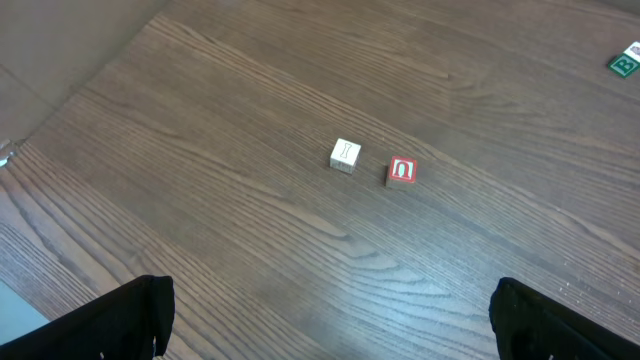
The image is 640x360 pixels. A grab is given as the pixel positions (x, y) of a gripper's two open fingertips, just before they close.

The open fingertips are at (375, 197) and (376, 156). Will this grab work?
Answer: No

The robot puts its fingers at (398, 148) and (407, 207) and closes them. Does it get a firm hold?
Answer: Yes

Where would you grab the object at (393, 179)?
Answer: [[377, 174], [419, 178]]

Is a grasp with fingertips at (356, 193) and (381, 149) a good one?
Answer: No

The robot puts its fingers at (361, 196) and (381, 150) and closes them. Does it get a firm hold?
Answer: No

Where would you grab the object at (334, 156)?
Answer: [[326, 153], [363, 166]]

